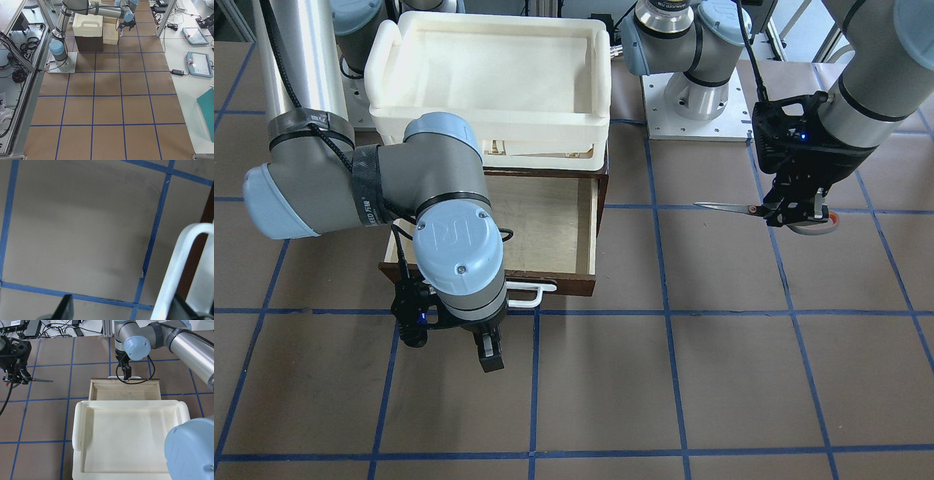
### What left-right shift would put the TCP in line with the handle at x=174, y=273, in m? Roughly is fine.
right by 0.05 metres

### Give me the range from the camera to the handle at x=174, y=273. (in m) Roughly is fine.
0.15 metres

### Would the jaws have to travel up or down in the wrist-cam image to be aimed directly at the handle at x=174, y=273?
up

